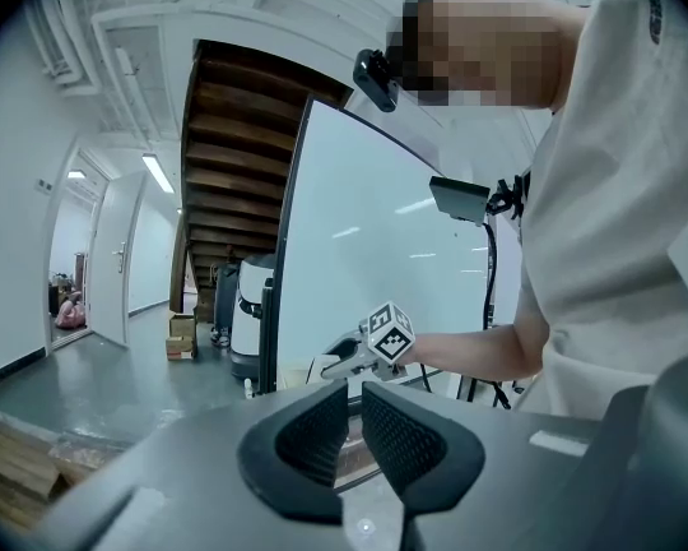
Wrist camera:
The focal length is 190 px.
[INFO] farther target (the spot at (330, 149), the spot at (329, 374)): the spot at (330, 149)
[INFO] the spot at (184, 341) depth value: 1593 millimeters
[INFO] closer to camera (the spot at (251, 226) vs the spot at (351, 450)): the spot at (351, 450)
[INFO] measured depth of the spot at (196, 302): 2451 millimeters
